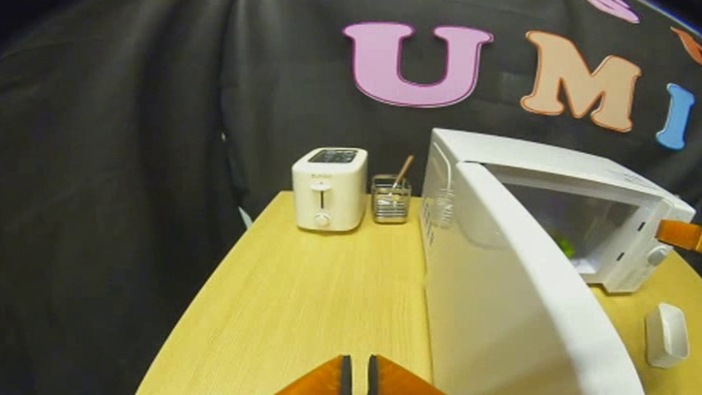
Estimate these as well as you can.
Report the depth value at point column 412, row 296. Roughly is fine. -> 422 mm
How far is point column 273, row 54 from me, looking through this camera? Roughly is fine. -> 653 mm
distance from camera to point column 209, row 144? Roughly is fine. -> 677 mm
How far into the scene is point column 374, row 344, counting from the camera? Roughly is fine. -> 333 mm
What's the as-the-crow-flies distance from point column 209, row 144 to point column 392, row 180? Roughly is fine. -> 441 mm
